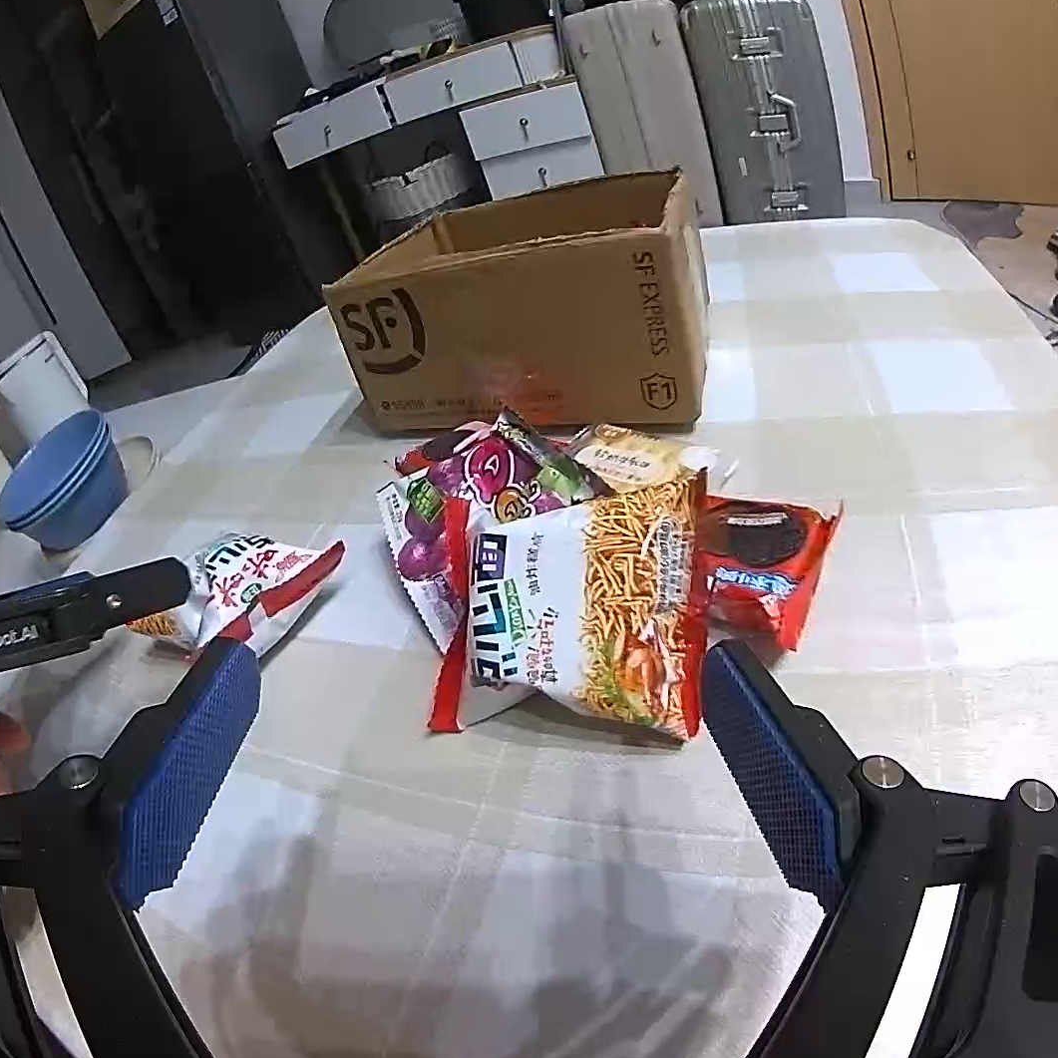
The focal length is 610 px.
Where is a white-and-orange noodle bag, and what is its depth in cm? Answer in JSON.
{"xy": [587, 605], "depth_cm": 16.8}
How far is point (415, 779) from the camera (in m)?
0.187
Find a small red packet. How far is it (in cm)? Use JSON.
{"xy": [759, 551], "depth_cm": 18.3}
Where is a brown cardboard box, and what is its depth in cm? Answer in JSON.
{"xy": [559, 304], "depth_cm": 26.9}
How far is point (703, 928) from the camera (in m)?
0.121
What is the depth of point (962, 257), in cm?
33.2
